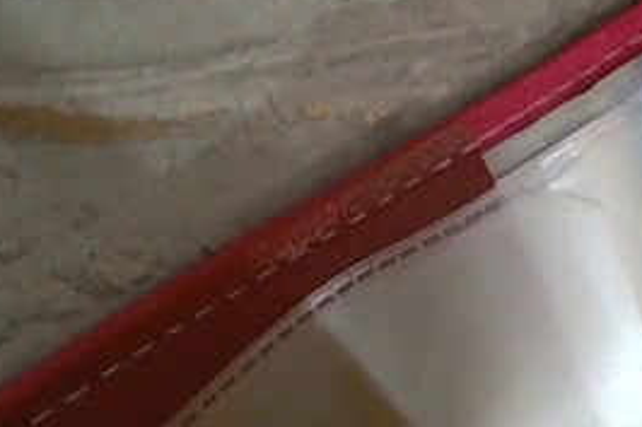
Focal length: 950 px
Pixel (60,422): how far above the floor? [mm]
Measured up from the floor, pixel (60,422) is at 0 mm.
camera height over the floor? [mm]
The lens's height over the floor is 76 mm.
